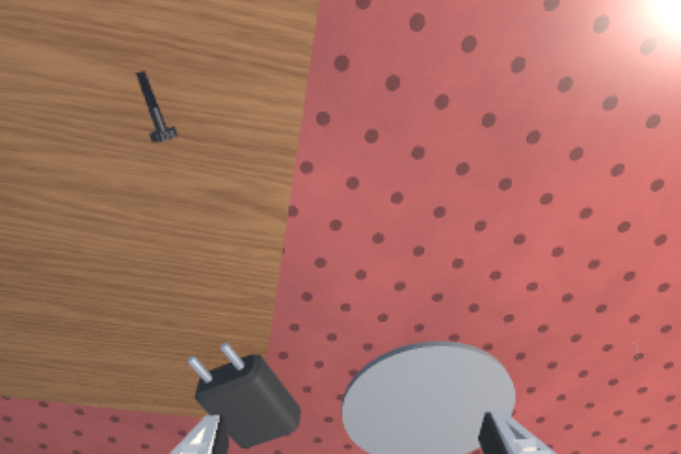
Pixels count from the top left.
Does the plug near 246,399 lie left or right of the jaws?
Left

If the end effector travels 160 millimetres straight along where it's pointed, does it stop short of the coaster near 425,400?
No

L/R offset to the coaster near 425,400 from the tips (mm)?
Right 49 millimetres

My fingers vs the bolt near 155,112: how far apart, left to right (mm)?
Left 68 millimetres

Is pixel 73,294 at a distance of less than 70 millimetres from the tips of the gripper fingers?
No

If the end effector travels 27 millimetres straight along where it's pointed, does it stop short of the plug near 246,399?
Yes

